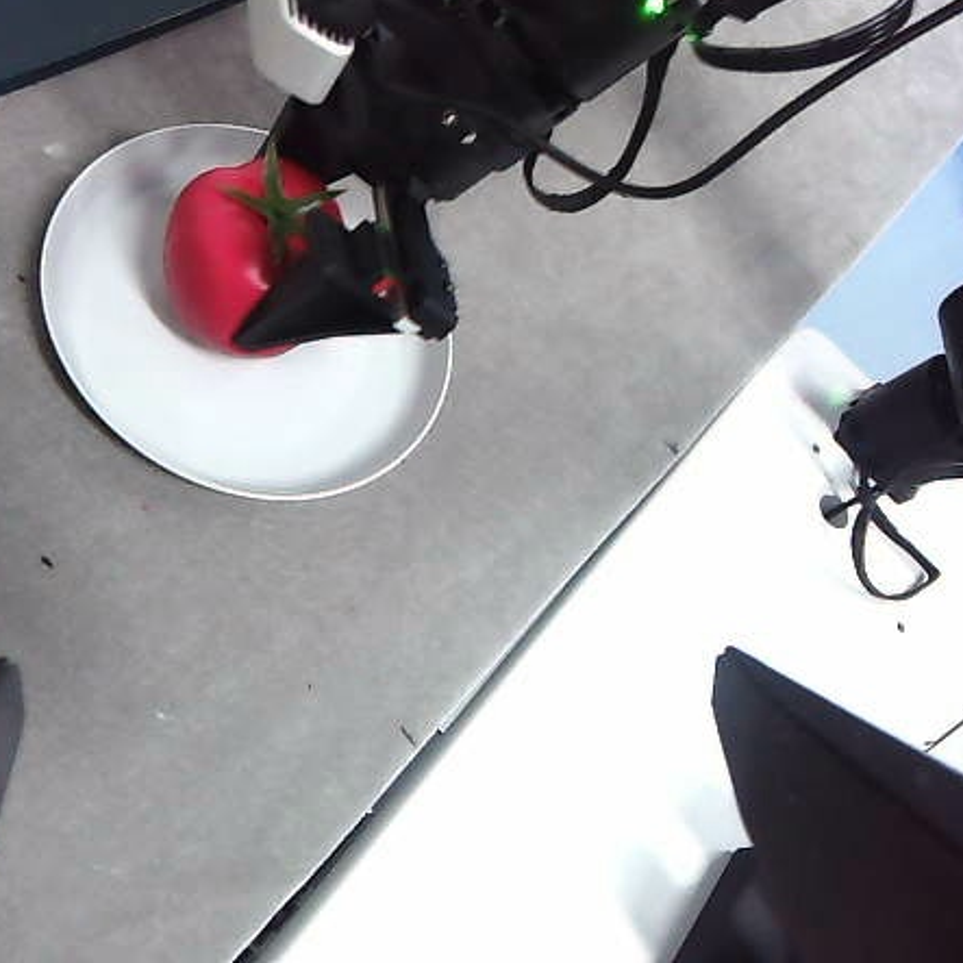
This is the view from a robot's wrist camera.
My fingers vs the plate located at (290, 431): how far apart, left to right?
A) 4 cm right
B) 4 cm left
B
Please estimate the fingertips' distance from the tomato located at (220, 251).
A) 16 cm
B) 9 cm
C) 29 cm
C
Determine the axial distance between the fingertips and the plate located at (290, 431).
A) 53 cm
B) 30 cm
C) 17 cm
B
